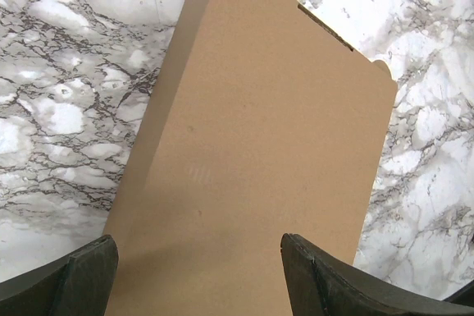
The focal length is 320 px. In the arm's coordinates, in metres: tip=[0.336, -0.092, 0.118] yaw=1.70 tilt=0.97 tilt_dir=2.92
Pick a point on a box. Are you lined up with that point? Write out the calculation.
Box: at (252, 164)
Where the gripper would land if lowered vertically: (169, 234)
Offset right in the picture ~ 0.056 m
Offset up in the picture ~ 0.042 m
Picture right, in the arm's axes = (cos(yaw), sin(yaw)) = (cos(1.70), sin(1.70)) = (-0.129, 0.992)
Picture up, in the arm's axes = (-sin(yaw), cos(yaw)) = (-0.992, -0.129)
Move = offset right * picture right + offset up * picture up = 0.056 * (-0.129, 0.992) + 0.042 * (-0.992, -0.129) = (-0.049, 0.050) m
Goal = tip + move = (0.336, -0.092) + (-0.049, 0.050) = (0.287, -0.042) m
Distance to move = sqrt((-0.049)**2 + 0.050**2) = 0.070 m
Lined up (within 0.02 m)? 0.070 >= 0.02, so no
